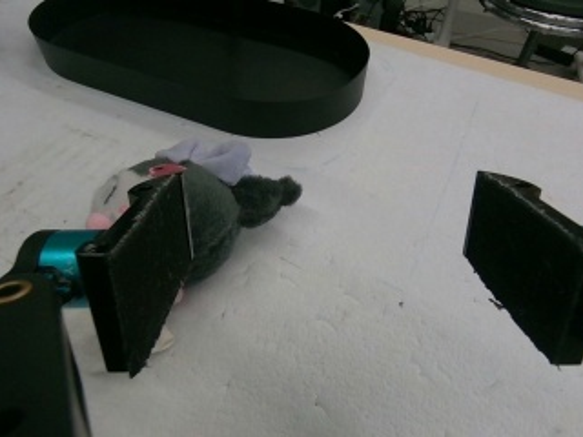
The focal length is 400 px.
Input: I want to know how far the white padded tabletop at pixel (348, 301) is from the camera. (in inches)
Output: The white padded tabletop at pixel (348, 301) sits about 7.7 in away.
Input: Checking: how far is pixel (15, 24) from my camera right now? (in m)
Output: It's 0.388 m away.
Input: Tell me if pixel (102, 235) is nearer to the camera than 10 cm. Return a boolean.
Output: true
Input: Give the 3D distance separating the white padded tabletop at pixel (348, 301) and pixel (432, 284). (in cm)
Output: Approximately 4.5 cm.
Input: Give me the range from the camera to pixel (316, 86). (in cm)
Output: Looks like 32.4 cm.
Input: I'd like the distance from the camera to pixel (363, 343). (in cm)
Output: Approximately 18.0 cm.
